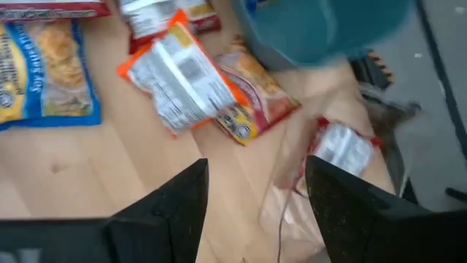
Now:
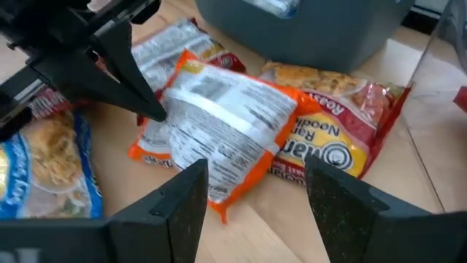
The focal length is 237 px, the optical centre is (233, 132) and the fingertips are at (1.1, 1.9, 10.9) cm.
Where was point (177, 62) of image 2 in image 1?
[171, 19]
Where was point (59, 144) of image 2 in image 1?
[66, 56]
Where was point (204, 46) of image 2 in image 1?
[197, 1]
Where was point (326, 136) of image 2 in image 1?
[243, 119]
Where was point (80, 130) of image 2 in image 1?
[78, 38]
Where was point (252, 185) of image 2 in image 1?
[196, 127]
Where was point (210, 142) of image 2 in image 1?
[181, 108]
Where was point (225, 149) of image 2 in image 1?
[189, 115]
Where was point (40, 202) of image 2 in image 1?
[55, 94]
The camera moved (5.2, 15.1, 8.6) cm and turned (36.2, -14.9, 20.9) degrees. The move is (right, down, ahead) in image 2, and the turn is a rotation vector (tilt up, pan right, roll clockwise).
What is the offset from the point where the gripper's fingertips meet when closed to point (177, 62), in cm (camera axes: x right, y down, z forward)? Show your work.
Match in image 1: (171, 19)
Lens distortion: small
Corrected for the turn = (171, 19) rotated by (-36.2, 14.9, -20.9) degrees = (230, 191)
Shift in y = 191 - 62 = 129 px
Pixels from centre = 191 - 132 = 59 px
Depth = (focal length * move down - pixels from centre * move ahead) / shift = (237 * 15.1 - 59 * 8.6) / 129 = (3578.7 - 507.4) / 129 = 3071.3 / 129 = 23.8 cm
Right of the camera = (x - centre x) * depth / focal length = (177 - 233) * 23.8 / 237 = -5.6 cm
Down from the camera = (y - centre y) * depth / focal length = (62 - 132) * 23.8 / 237 = -7.0 cm
From the fingertips = (right, down, depth) - fingertips = (-5.6, -7.0, 23.8) - (1.1, 1.9, 10.9) = (-6.7, -8.9, 12.9) cm
Between the fingers? no
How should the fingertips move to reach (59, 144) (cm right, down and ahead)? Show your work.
Match in image 1: (66, 56)
Lens distortion: small
Corrected for the turn = (66, 56) rotated by (-36.2, 14.9, -20.9) degrees = (150, 260)
Shift in y = 260 - 144 = 116 px
Pixels from centre = 260 - 132 = 128 px
Depth = (focal length * move down - pixels from centre * move ahead) / shift = (237 * 15.1 - 128 * 8.6) / 116 = (3578.7 - 1100.8) / 116 = 2477.9 / 116 = 21.4 cm
Right of the camera ~ -15.9 cm
Down from the camera ~ 1.1 cm
From the fingertips = (right, down, depth) - fingertips = (-15.9, 1.1, 21.4) - (1.1, 1.9, 10.9) = (-17.0, -0.8, 10.5) cm
Between the fingers? no
